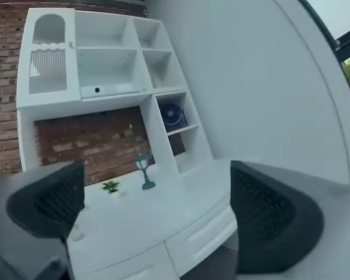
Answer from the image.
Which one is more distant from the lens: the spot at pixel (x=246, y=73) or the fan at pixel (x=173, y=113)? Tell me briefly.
Looks like the fan at pixel (x=173, y=113).
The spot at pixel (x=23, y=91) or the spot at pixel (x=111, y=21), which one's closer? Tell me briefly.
Closer: the spot at pixel (x=23, y=91)
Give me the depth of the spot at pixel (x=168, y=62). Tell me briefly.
That's 104.2 cm.
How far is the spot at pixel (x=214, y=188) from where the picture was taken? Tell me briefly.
The camera is 64.8 cm from the spot at pixel (x=214, y=188).
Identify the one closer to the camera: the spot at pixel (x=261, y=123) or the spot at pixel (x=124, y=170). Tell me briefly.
It's the spot at pixel (x=261, y=123).
